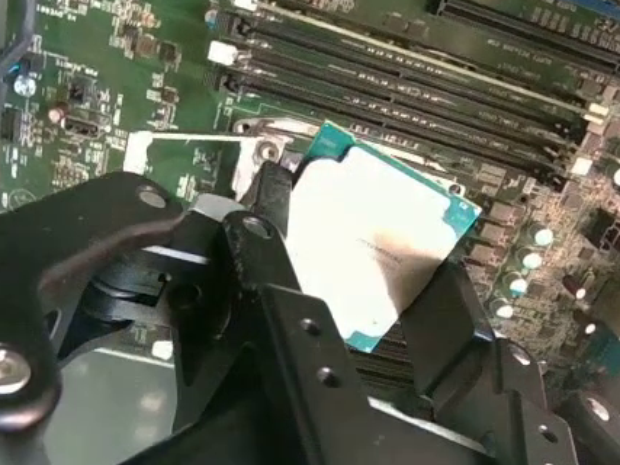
What's the camera's distance to the cpu at pixel (368, 250)?
A. 2.6 inches
B. 12.2 inches
C. 5.6 inches
C

ok so the surface at (600, 166) and the surface at (25, 215), which one is further away from the camera in this shot
A. the surface at (25, 215)
B. the surface at (600, 166)
B

Please tell me the depth of the surface at (442, 127) as seen from the camera.
A. 4.5 inches
B. 9.5 inches
C. 20.1 inches
D. 2.1 inches
B

Give the 3D distance separating the cpu at pixel (368, 250) and the surface at (25, 215).
A. 12.4 inches
B. 6.3 inches
C. 3.2 inches
D. 24.6 inches
C

what depth is the surface at (472, 228) at
A. 15.8 inches
B. 10.3 inches
B

Checking: how far is the surface at (158, 346) from my camera right now?
A. 10.4 inches
B. 22.1 inches
C. 4.9 inches
D. 46.9 inches
A

